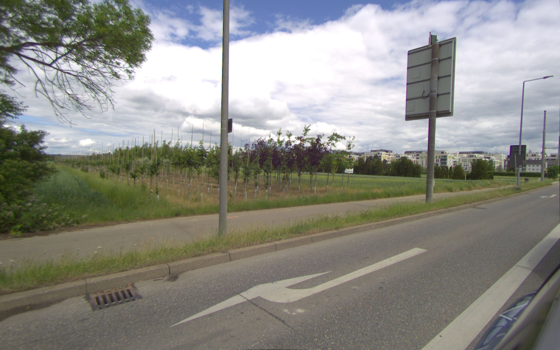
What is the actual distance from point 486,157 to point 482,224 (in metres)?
64.5

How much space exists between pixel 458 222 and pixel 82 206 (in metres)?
13.8

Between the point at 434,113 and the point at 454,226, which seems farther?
the point at 434,113

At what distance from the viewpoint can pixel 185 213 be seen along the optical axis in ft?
39.2

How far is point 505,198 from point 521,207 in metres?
5.08

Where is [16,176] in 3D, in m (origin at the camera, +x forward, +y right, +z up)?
(7.94, -7.13, -0.14)

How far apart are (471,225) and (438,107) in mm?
7274

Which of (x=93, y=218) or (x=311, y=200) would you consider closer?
(x=93, y=218)

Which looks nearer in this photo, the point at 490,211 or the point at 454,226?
the point at 454,226

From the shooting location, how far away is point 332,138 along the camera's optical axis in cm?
2684

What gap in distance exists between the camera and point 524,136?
1087 inches

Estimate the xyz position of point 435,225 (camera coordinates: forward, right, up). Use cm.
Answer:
(818, 450, -146)

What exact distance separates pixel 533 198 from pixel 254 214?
1671cm

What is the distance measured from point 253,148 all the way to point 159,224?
22.4 m

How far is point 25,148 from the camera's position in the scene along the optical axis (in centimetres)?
819

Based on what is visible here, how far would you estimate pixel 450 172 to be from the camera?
7333 centimetres

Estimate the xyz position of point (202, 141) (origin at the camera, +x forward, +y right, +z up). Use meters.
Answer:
(23.17, -5.92, 2.31)

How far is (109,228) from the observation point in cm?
891

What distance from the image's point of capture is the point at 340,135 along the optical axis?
26464mm

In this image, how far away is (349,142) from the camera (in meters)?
25.2

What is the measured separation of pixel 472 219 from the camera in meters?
9.26

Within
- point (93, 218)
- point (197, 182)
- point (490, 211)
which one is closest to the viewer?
point (93, 218)

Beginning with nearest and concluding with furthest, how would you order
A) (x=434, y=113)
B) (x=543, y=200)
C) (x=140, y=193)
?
(x=434, y=113) < (x=140, y=193) < (x=543, y=200)
